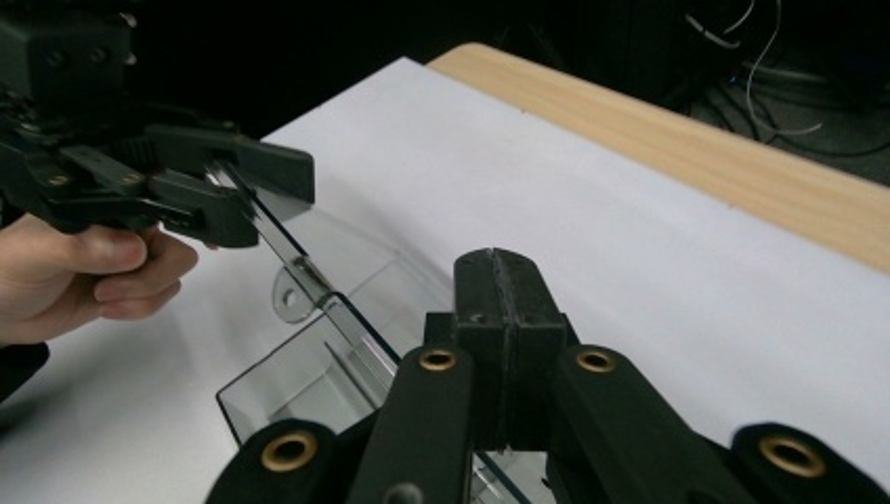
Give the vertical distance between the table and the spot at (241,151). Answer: It's 13.9cm up.
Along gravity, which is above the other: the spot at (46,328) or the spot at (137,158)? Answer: The spot at (137,158) is higher.
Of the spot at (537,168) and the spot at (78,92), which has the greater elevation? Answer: It's the spot at (78,92).
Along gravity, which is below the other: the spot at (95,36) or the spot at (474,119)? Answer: The spot at (474,119) is lower.
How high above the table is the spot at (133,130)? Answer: Its height is 15.7cm.
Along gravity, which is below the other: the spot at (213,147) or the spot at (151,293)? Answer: The spot at (151,293) is lower.
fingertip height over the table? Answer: I'd estimate 16.0cm.
